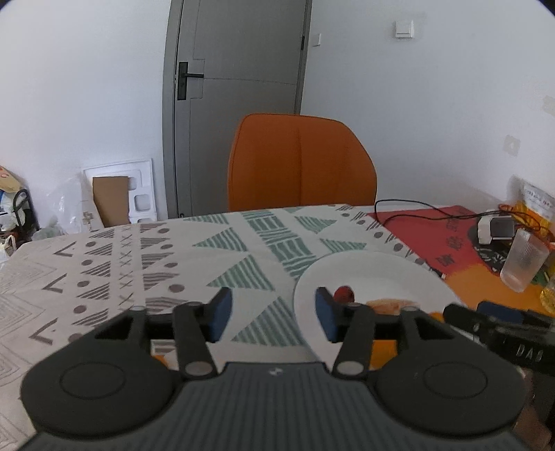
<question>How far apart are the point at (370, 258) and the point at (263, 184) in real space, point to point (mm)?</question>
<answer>About 410 mm apart.</answer>
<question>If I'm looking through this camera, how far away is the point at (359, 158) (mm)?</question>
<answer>It's 742 mm away.</answer>
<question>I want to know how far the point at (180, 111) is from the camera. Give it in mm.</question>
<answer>It's 1302 mm away.</answer>
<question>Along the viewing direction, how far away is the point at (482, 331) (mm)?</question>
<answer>Close to 127 mm.</answer>
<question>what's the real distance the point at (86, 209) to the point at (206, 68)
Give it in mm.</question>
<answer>About 1046 mm, straight-line.</answer>
